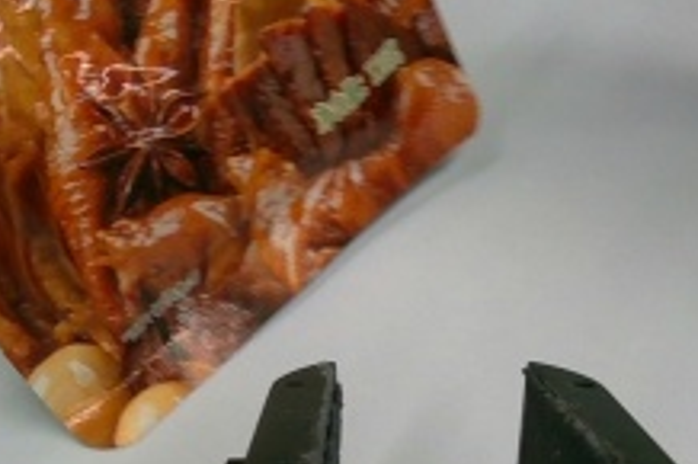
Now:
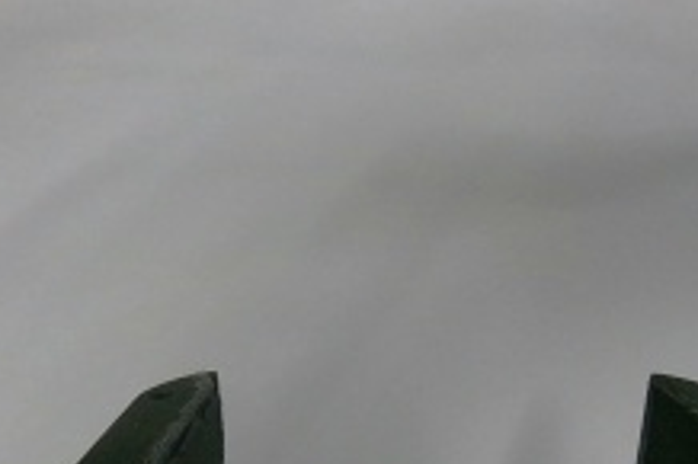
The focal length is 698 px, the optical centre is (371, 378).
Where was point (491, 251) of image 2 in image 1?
hidden
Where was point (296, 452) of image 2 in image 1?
out of view
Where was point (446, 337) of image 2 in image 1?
out of view
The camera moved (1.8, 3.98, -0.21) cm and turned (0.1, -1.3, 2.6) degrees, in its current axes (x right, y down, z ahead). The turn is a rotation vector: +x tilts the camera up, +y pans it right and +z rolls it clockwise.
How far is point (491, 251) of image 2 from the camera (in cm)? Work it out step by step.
Match in image 1: hidden, so can't triangulate
Depth ≈ 19.2 cm
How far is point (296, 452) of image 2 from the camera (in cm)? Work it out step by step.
Match in image 1: out of view, so can't triangulate
Depth ≈ 15.4 cm
